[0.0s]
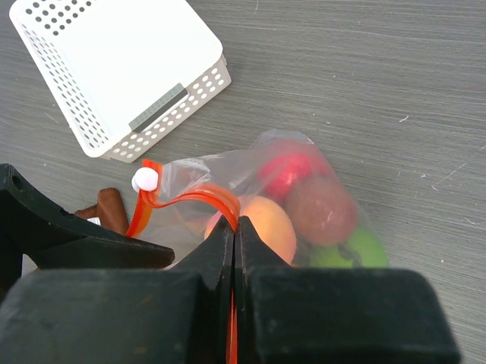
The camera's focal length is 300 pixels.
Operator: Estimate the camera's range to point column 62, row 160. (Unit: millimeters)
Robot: ~473 millimeters
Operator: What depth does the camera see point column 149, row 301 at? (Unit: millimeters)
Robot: ~33 millimeters
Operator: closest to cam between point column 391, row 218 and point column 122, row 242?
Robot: Point column 122, row 242
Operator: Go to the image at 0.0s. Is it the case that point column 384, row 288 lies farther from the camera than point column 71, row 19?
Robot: No
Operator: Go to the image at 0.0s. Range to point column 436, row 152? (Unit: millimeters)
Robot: ~344 millimeters
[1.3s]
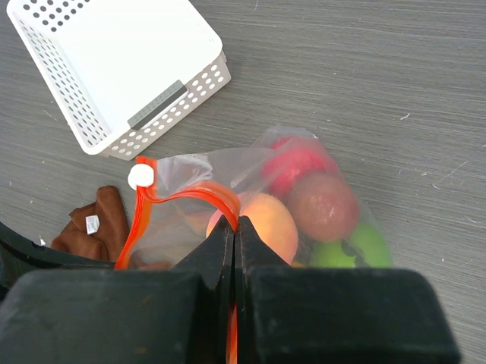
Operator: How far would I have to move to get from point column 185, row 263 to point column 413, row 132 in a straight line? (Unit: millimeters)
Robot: ~357 millimeters
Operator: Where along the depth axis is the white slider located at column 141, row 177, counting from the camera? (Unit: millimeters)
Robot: ~181 millimeters
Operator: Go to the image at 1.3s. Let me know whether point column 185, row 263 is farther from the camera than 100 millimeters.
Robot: No
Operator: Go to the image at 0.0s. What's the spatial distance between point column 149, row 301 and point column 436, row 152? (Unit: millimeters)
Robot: ~396 millimeters
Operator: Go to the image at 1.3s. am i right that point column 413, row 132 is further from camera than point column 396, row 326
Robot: Yes
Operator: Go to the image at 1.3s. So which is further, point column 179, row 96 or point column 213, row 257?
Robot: Point column 179, row 96
